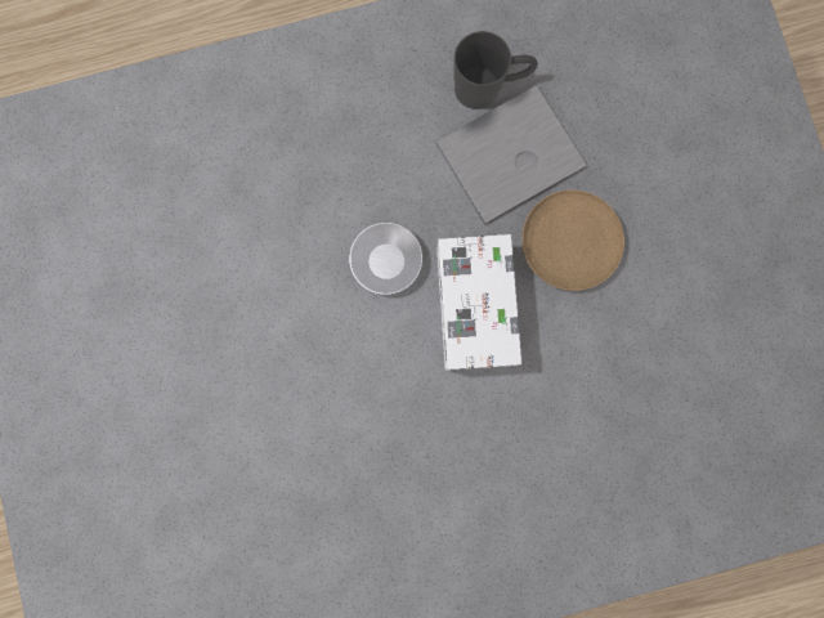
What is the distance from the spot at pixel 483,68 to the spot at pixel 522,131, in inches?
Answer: 4
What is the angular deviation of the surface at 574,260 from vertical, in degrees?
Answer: 90
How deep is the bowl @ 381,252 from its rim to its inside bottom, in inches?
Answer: 1
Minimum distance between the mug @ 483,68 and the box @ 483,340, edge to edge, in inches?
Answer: 7
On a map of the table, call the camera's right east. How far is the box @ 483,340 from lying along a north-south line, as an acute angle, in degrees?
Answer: 1
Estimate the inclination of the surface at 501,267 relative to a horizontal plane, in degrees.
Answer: 0
